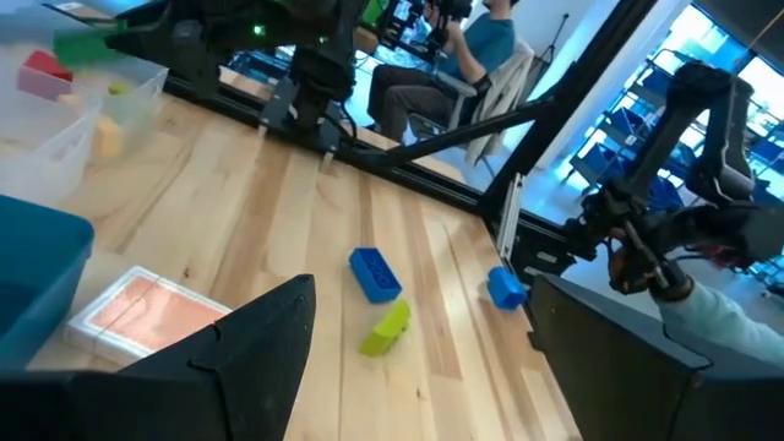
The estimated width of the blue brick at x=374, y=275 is 3.8 cm.
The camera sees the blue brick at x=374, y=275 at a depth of 43.5 cm.
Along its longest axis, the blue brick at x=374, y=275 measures 7.0 cm.
